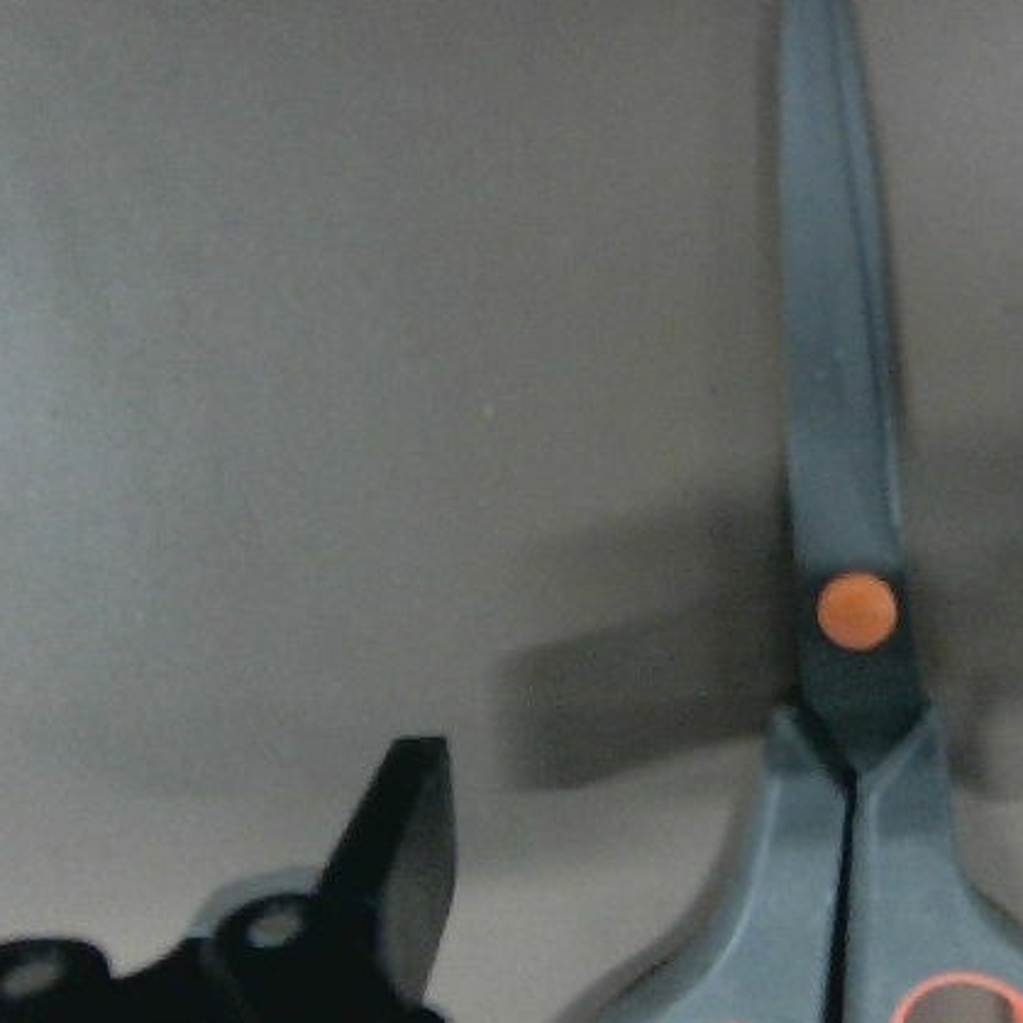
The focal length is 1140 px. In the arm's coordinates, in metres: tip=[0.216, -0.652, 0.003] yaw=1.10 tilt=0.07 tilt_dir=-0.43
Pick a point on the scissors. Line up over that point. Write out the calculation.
Scissors: at (853, 916)
Going straight down, the gripper lands at: (756, 762)
Offset right in the picture ≈ 0.014 m
Offset up in the picture ≈ -0.022 m
Picture right, in the arm's axes = (cos(yaw), sin(yaw)) = (cos(1.10), sin(1.10)) = (0.454, 0.891)
Picture up, in the arm's axes = (-sin(yaw), cos(yaw)) = (-0.891, 0.454)
Move = offset right × picture right + offset up × picture up = 0.014 × (0.454, 0.891) + (-0.022) × (-0.891, 0.454) = (0.026, 0.002) m
New position = tip + move = (0.216, -0.652) + (0.026, 0.002) = (0.242, -0.650) m
Length of the move = √(0.026² + 0.002²) = 0.026 m
Already lined up (within 0.02 m)? 0.026 ≥ 0.02, so no
